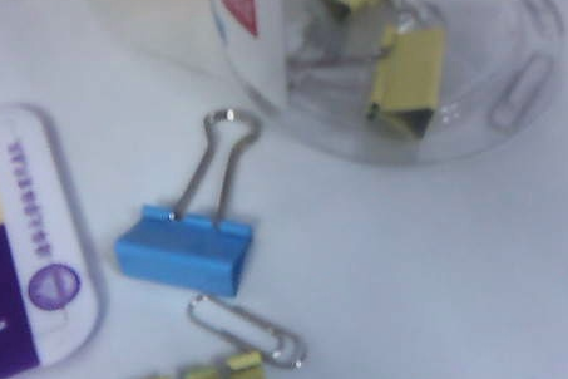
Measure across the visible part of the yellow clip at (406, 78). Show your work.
True span ≈ 1.4 cm
Edge pixels: (375, 73), (439, 84)
Span in pixels = √((439 − 375)² + (84 − 73)²) = 65 px
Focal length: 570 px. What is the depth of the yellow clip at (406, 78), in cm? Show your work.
Depth = focal length × true span ÷ span in pixels = 570 × 1.4 ÷ 65 = 12.3 cm
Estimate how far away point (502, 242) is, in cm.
13.3
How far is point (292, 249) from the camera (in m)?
0.131
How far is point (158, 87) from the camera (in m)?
0.151
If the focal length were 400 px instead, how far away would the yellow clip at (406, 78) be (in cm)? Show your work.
Depth = focal length × true span ÷ span in pixels = 400 × 1.4 ÷ 65 = 8.6 cm
